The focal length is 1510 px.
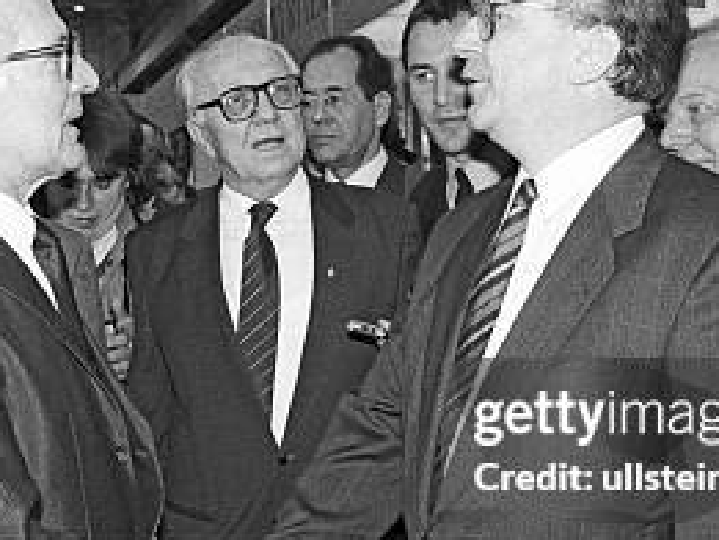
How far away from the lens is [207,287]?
3.21 metres

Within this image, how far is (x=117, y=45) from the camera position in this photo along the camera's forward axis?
31.2m

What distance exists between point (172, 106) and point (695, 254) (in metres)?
10.7

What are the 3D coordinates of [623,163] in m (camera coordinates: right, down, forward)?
(0.37, -0.15, 2.11)

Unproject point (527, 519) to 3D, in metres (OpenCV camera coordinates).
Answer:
(0.22, 0.32, 1.97)

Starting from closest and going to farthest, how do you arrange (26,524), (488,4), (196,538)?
(26,524) → (488,4) → (196,538)

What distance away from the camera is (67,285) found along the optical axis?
2201 mm

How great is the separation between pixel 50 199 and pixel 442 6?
4.19 feet

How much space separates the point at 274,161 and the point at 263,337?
0.40 m

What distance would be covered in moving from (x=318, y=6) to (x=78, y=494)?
5.34m

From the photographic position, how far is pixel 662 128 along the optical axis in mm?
2897

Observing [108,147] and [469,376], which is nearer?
[469,376]

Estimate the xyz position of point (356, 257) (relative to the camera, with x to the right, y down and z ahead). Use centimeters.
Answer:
(-1, -3, 325)

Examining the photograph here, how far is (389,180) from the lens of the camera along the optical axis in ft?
15.9

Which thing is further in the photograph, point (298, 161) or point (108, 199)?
point (108, 199)

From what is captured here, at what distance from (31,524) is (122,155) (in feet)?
8.74

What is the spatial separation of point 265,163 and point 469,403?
53.2 inches

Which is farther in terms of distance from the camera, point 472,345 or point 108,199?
point 108,199

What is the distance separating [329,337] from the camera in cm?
315

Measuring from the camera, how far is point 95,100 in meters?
4.30

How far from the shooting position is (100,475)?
6.73 feet

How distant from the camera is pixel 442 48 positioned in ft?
13.3

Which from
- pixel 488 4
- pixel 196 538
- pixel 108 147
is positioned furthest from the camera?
pixel 108 147
